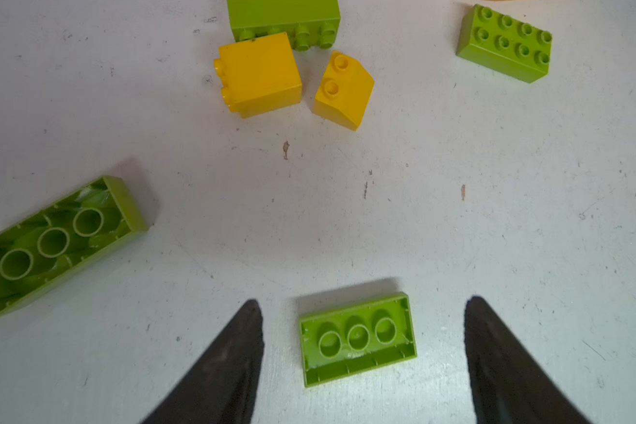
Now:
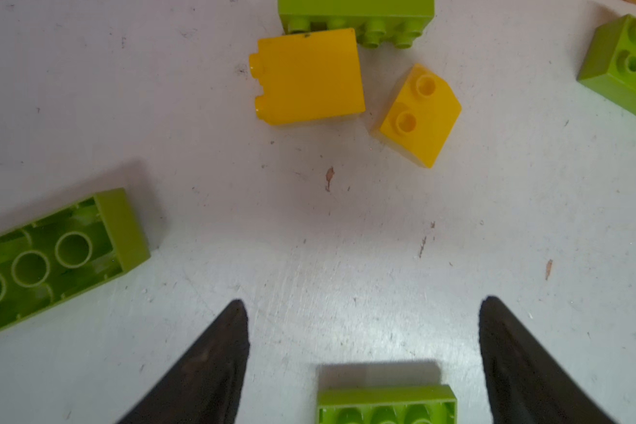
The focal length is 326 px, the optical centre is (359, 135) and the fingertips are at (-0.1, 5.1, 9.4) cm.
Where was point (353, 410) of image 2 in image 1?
[329, 323]
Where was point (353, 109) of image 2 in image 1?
[293, 85]
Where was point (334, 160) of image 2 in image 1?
[287, 136]
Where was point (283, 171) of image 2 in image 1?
[249, 149]
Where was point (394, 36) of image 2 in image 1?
[318, 39]
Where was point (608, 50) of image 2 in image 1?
[468, 29]
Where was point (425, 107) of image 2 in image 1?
[344, 77]
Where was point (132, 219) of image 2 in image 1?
[131, 201]
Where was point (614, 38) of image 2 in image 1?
[470, 20]
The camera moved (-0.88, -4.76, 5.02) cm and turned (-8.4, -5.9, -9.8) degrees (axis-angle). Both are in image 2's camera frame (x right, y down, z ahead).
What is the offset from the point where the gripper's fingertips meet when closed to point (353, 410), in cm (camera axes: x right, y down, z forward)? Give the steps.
Match in image 1: (329, 323)
Lens distortion: small
Corrected for the turn = (329, 323) rotated by (8.4, 5.9, 9.8) degrees = (338, 258)
Disparity in y = 258 − 410 = -152 px
Pixels from centre = 258 − 135 = 123 px
Depth = (focal length × move down − pixels from centre × move ahead) ÷ disparity = (326 × (-4.76) − 123 × 5.02) ÷ (-152) = (-1551.76 − 617.46) ÷ (-152) = -2169.22 ÷ (-152) = 14.3 cm
Right of the camera ≈ -0.3 cm
Down from the camera ≈ 11.3 cm
Offset = (right, down, depth) − fingertips = (-0.3, 11.3, 14.3) − (-0.1, 5.1, 9.4) = (-0.2, 6.2, 4.9) cm
Is that point where the fingertips would close? no
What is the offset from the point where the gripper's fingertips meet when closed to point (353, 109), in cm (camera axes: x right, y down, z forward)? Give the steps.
Match in image 1: (293, 85)
Lens distortion: small
Corrected for the turn = (293, 85) rotated by (8.4, 5.9, 9.8) degrees = (339, 28)
Disparity in y = 28 − 109 = -81 px
Pixels from centre = 28 − 135 = -107 px
Depth = (focal length × move down − pixels from centre × move ahead) ÷ disparity = (326 × (-4.76) − (-107) × 5.02) ÷ (-81) = (-1551.76 − (-537.14)) ÷ (-81) = -1014.62 ÷ (-81) = 12.5 cm
Right of the camera = (x − centre x) × depth ÷ focal length = (353 − 359) × 12.5 ÷ 326 = -0.2 cm
Down from the camera = (y − centre y) × depth ÷ focal length = (109 − 135) × 12.5 ÷ 326 = -1.0 cm
Offset = (right, down, depth) − fingertips = (-0.2, -1.0, 12.5) − (-0.1, 5.1, 9.4) = (-0.1, -6.1, 3.1) cm
Is that point where the fingertips would close? no
